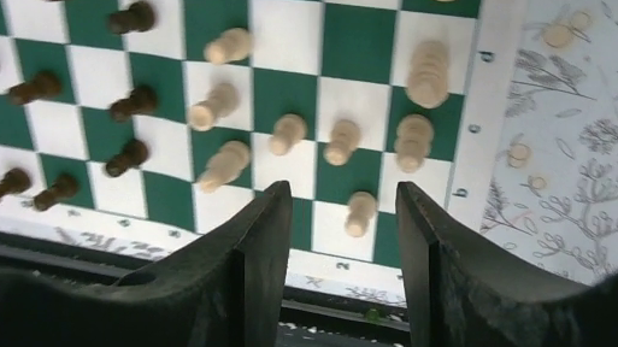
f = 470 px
1. Which of right or left would make the claim 'the dark brown pawn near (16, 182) isn't on the gripper's ___' the truth, judging by the camera view?
right
2. Which way, left or right, should the dark brown pawn be pushed, as seen from the camera, to bring it to the middle of the picture?
right
